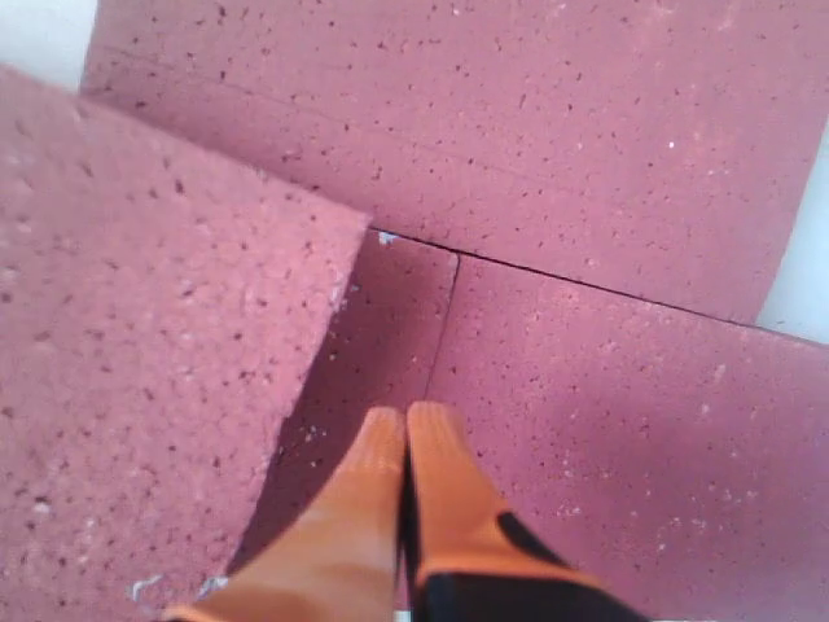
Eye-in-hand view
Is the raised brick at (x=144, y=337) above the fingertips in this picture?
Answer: Yes.
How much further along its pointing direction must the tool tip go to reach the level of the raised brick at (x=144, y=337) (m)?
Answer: 0.016 m.
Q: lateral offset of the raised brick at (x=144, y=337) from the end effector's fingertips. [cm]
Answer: Left: 5.3 cm.
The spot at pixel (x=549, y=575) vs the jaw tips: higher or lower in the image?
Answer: Lower.
